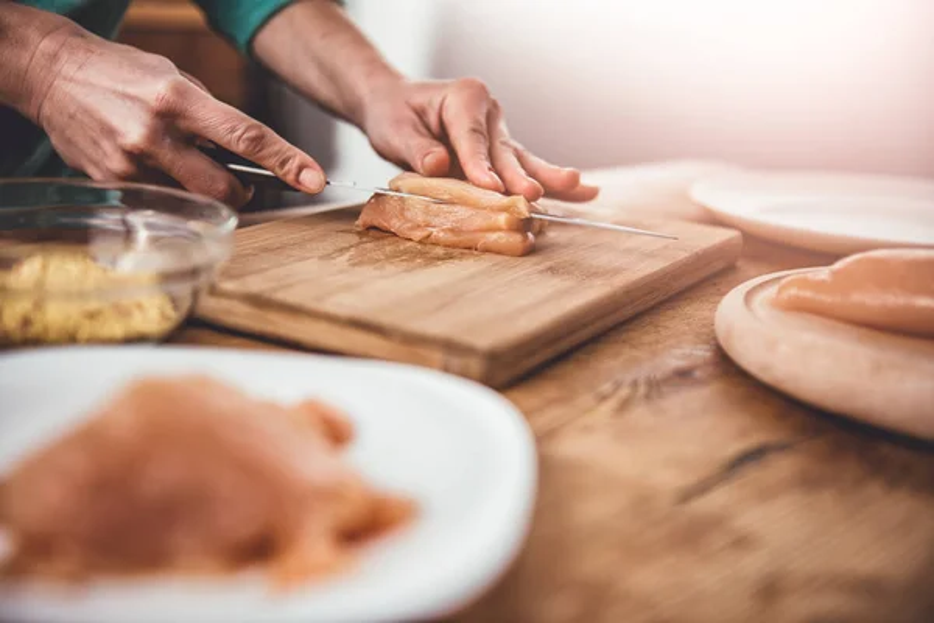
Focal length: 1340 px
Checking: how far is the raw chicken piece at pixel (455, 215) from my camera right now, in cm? 78 cm
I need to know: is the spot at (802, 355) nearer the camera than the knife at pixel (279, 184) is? Yep
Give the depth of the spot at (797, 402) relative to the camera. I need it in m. 0.61 m
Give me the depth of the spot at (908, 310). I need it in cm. 61 cm
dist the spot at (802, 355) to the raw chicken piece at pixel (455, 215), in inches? 10 in
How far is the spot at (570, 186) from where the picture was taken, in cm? 88 cm
